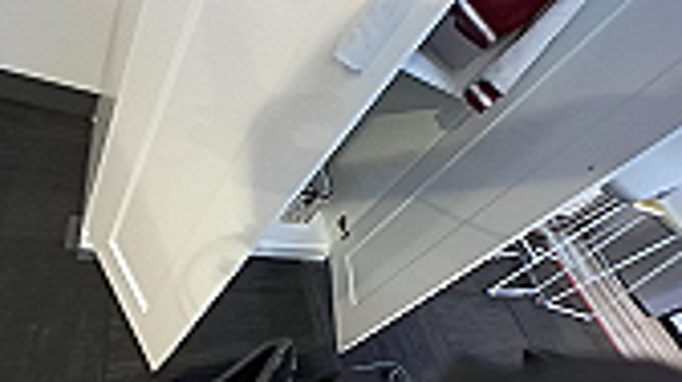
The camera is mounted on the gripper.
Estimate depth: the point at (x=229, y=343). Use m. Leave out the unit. 1.038
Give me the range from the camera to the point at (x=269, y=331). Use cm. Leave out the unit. 113.5
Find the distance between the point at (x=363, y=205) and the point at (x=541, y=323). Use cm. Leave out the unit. 149.3
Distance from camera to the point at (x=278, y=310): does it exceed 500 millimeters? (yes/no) yes
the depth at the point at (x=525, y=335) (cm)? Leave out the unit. 189.8
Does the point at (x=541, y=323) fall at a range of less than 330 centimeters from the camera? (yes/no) yes
